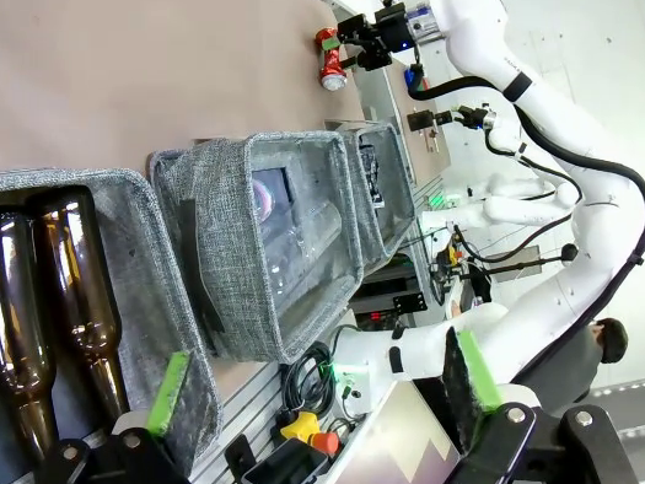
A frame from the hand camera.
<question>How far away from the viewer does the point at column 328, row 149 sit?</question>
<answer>624 mm or so.</answer>
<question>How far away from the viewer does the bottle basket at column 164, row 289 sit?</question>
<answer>328 mm or so.</answer>
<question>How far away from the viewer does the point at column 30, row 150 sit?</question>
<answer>294 mm or so.</answer>
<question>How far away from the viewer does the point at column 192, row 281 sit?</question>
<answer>396 mm or so.</answer>
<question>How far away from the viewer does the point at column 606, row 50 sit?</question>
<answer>2716 mm or so.</answer>
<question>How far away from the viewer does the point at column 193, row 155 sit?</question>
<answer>400 mm or so.</answer>
